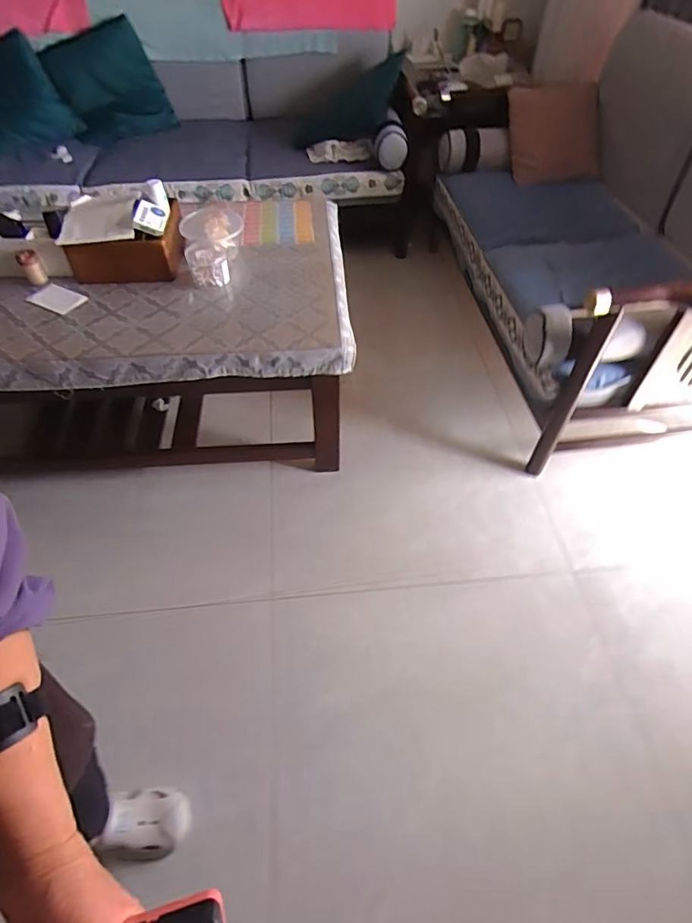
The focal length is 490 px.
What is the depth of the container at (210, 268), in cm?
120.3
